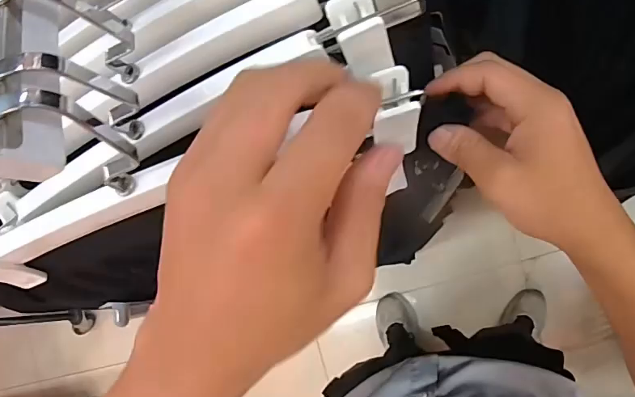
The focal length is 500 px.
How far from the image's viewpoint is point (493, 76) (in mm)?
244

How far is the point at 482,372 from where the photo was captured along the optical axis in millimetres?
392

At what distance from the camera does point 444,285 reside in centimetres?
131.4

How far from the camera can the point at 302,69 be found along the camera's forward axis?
18.1 centimetres

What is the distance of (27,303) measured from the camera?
11.93 inches

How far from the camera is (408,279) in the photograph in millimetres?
1360

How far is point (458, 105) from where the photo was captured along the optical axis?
0.865 feet
